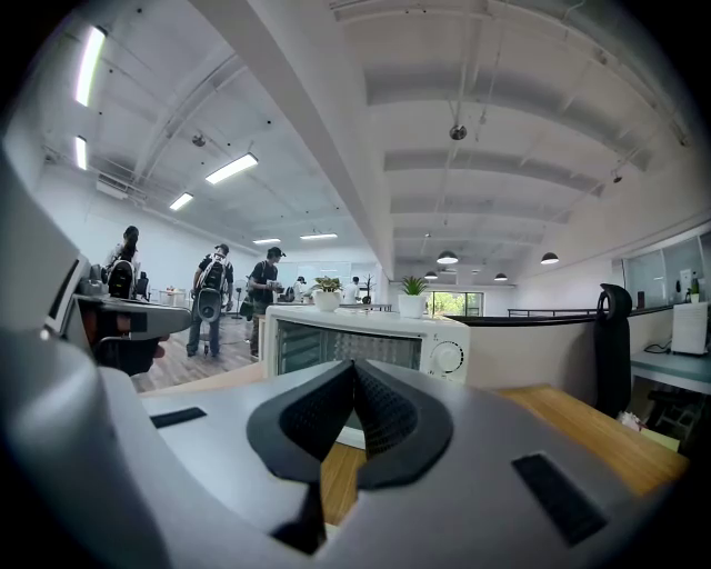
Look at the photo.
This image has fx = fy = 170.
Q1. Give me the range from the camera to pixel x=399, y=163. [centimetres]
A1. About 265.5 centimetres

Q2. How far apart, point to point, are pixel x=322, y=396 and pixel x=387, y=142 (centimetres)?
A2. About 324.2 centimetres

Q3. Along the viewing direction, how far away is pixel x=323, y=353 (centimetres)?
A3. About 53.2 centimetres

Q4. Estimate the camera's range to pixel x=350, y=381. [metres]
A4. About 0.097 metres

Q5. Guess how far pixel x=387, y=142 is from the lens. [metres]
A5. About 2.291 metres

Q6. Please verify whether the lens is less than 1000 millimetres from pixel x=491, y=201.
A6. No

